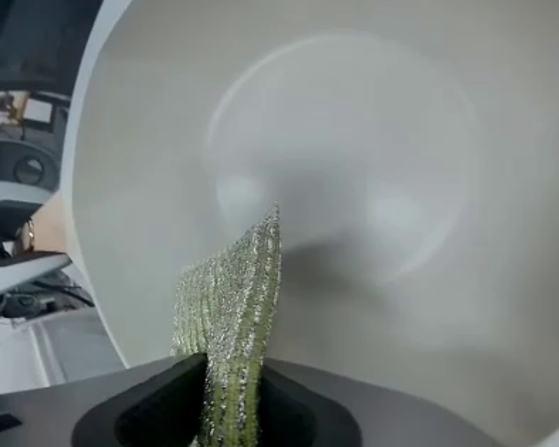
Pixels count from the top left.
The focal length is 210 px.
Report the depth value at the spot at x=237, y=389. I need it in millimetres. 69mm
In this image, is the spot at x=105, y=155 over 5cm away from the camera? yes
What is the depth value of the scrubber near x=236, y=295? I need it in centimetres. 9.2cm
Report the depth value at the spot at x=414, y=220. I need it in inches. 5.4in
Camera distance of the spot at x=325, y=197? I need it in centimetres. 15.9cm
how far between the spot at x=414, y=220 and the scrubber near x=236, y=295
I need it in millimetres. 121mm
